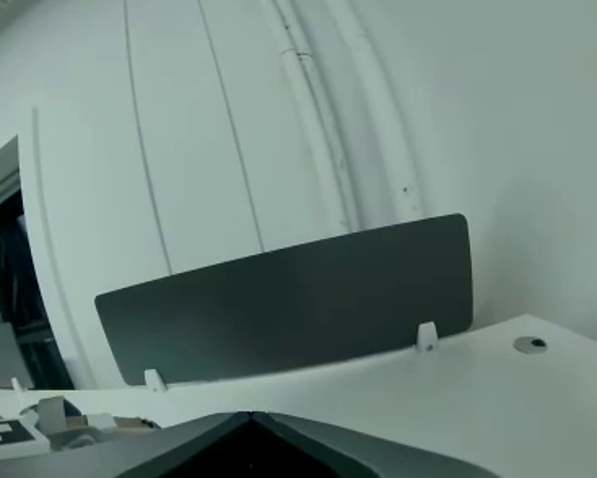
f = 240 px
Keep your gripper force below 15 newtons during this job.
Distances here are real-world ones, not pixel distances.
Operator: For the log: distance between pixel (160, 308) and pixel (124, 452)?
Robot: My estimate is 0.471 metres.
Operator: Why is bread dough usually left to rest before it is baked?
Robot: So the yeast can make it rise
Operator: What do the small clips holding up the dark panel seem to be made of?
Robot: They seem to be made of plastic.
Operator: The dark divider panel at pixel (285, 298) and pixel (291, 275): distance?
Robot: Close to 0.046 metres.
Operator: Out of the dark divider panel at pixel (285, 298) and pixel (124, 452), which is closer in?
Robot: Pixel (124, 452) sits closer.
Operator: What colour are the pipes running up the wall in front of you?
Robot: The pipes are white.
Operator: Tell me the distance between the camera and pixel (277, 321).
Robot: Roughly 0.458 metres from the viewpoint.
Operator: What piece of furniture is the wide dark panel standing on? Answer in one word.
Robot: Desk
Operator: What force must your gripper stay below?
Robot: Your gripper must stay below 15 newtons.
